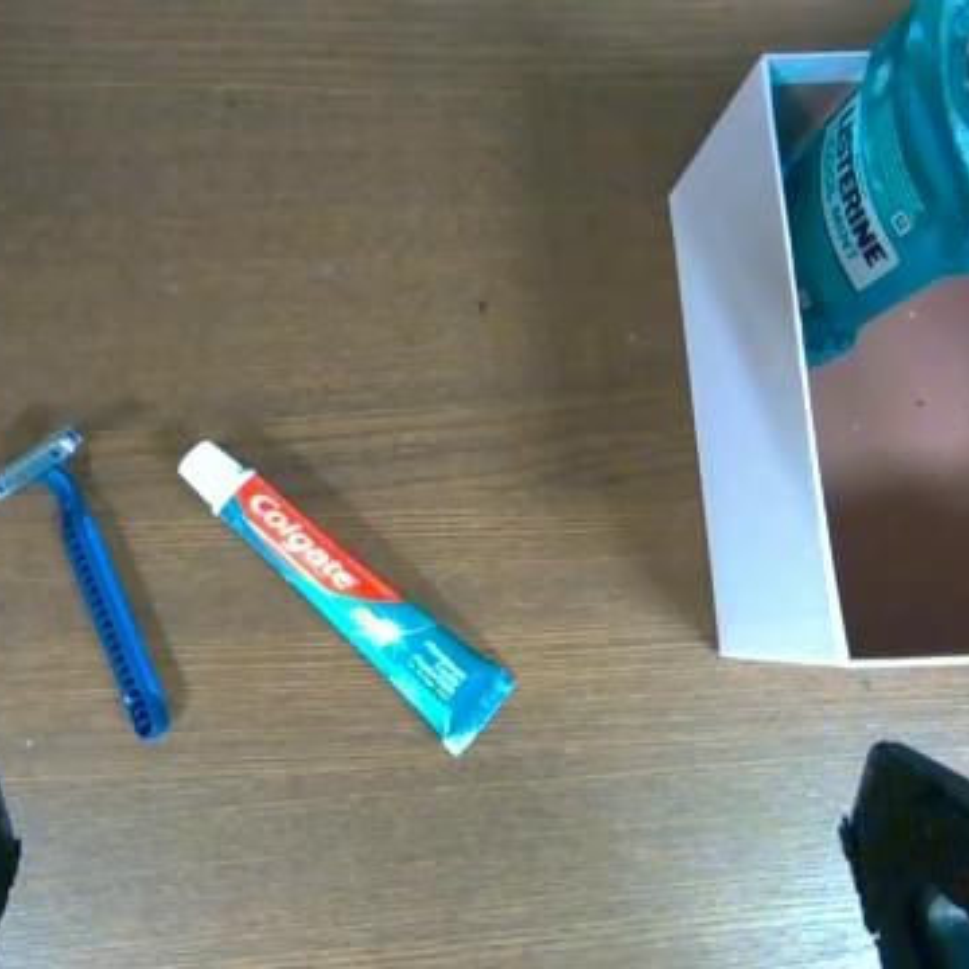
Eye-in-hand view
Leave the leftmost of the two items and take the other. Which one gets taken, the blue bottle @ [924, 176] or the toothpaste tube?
The blue bottle
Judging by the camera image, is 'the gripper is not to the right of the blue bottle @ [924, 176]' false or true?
True
